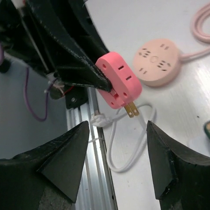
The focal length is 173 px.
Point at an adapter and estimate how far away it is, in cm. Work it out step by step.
Position in the image: (119, 85)
Opposite edges: (98, 58), (136, 110)
Size in the image = √((136 - 98)² + (110 - 58)²) = 64 px
Actual size ≈ 7.1 cm
Distance from the camera = focal length · actual size / size in the image = 173 · 7.1 / 64 = 19.2 cm
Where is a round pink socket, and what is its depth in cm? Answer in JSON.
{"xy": [157, 61], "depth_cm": 35.0}
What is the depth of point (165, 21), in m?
0.408
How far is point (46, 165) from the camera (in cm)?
6.8
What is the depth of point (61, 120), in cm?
47.2
